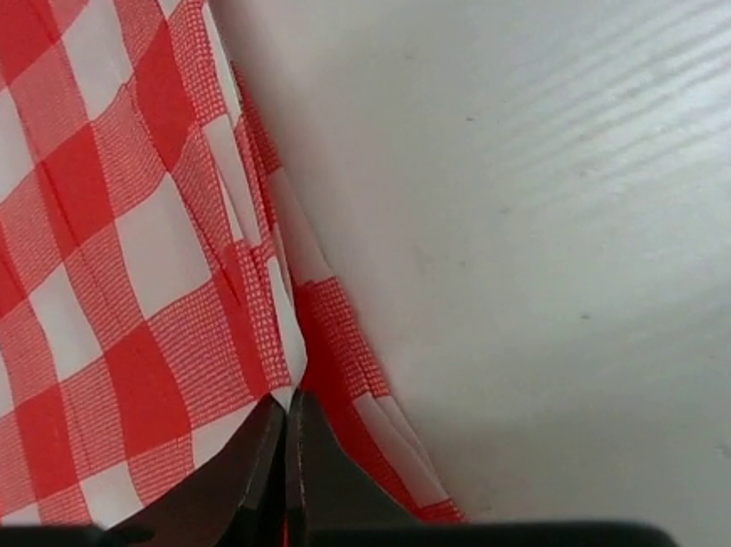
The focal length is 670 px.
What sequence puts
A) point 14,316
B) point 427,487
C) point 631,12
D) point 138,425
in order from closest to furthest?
point 631,12 → point 427,487 → point 138,425 → point 14,316

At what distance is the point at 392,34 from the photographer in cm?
15.9

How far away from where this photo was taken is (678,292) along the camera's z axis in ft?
0.444

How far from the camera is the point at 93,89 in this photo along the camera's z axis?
0.624ft

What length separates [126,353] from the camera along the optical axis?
0.627 ft

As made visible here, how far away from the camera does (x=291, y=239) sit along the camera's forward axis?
17.2 cm

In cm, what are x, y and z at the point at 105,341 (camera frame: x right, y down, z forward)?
(-7.9, 2.1, 19.6)

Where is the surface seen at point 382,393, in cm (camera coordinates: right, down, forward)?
(0.4, 3.0, 16.2)

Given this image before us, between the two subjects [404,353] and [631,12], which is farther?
[404,353]

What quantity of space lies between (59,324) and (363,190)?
0.367 ft

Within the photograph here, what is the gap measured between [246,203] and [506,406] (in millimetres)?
78

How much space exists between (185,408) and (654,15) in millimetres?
145

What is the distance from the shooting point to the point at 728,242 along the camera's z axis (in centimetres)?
13.1

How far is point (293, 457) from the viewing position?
0.333 feet

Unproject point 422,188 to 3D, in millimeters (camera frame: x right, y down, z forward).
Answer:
(13, -19, 158)

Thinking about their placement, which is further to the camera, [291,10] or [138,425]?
[138,425]

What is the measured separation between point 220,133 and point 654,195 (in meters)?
0.099

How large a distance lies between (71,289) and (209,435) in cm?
6.7

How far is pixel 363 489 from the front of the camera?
0.287ft

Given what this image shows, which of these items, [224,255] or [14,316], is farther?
[14,316]

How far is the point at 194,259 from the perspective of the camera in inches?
6.94

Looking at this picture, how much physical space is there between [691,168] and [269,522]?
0.105 metres

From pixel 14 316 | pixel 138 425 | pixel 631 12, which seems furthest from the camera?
pixel 14 316
